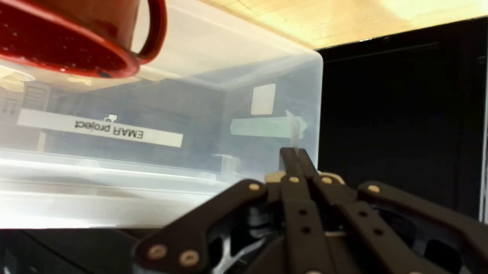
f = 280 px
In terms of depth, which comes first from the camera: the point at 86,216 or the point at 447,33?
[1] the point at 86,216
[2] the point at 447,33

1

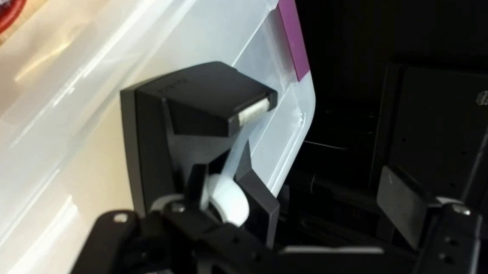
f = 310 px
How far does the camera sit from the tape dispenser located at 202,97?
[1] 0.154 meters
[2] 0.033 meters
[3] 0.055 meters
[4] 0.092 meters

1

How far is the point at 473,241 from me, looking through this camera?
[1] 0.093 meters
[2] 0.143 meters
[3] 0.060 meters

1

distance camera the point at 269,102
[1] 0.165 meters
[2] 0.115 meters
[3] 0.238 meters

1

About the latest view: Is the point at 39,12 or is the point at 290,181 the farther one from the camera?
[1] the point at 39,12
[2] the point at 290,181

2

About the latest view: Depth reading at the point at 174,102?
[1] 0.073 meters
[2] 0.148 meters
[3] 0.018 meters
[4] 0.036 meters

2

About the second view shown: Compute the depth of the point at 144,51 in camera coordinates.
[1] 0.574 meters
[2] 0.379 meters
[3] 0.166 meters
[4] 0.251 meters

3

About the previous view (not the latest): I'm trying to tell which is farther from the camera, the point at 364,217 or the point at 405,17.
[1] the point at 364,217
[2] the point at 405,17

2

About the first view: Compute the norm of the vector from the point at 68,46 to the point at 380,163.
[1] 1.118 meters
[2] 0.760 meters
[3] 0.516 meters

3

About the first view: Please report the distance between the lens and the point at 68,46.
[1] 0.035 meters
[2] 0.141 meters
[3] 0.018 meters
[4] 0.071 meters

2

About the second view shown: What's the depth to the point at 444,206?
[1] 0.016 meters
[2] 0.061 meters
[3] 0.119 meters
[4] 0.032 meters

3

